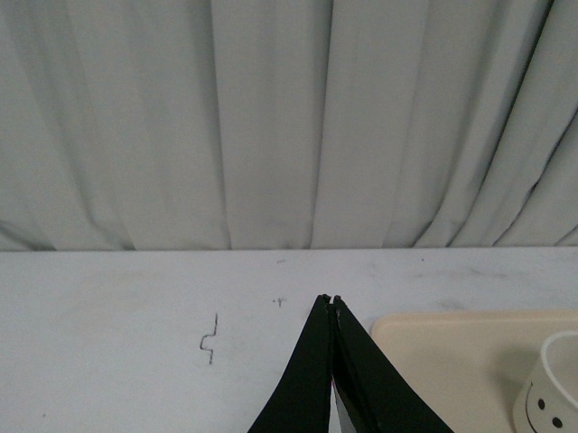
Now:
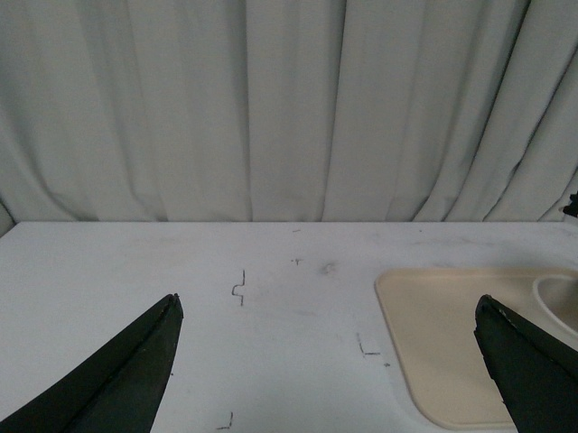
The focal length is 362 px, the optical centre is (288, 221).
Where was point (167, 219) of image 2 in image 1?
[134, 248]
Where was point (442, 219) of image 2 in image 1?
[448, 245]
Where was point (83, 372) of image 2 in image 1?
on the gripper
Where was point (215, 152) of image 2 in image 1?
[183, 174]
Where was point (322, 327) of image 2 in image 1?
hidden
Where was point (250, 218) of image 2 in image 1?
[229, 246]
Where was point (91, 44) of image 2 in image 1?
[23, 48]
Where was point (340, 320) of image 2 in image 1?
hidden
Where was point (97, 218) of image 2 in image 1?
[54, 247]
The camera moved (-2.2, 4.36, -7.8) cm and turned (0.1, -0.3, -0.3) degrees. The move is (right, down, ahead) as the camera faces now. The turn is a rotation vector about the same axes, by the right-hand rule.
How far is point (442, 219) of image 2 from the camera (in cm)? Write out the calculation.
Same point in image 1: (448, 245)
Lens distortion: small
Corrected for the turn = (448, 245) rotated by (-0.1, 0.3, 0.3) degrees = (450, 247)
Disparity in y = 247 - 219 = 28 px
Pixels from centre = 247 - 221 = 26 px
Depth = (focal length * move down - pixels from centre * move ahead) / disparity = (362 * 4.36 - 26 * (-7.8)) / 28 = (1578.32 - (-202.8)) / 28 = 1781.12 / 28 = 63.6 cm
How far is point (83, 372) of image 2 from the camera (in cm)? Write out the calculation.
Same point in image 1: it moves with the camera, so can't triangulate
Depth by eye: about 6.9 cm
